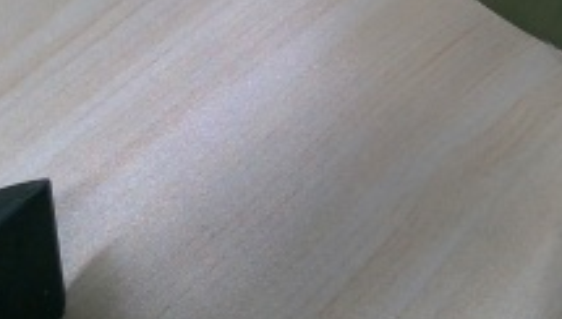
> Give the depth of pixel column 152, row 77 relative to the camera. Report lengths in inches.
approximately 4.7in
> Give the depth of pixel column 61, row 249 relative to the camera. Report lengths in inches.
approximately 4.0in
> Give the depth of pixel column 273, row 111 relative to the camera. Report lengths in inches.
approximately 4.5in
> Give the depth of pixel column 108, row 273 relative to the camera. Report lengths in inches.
approximately 3.9in
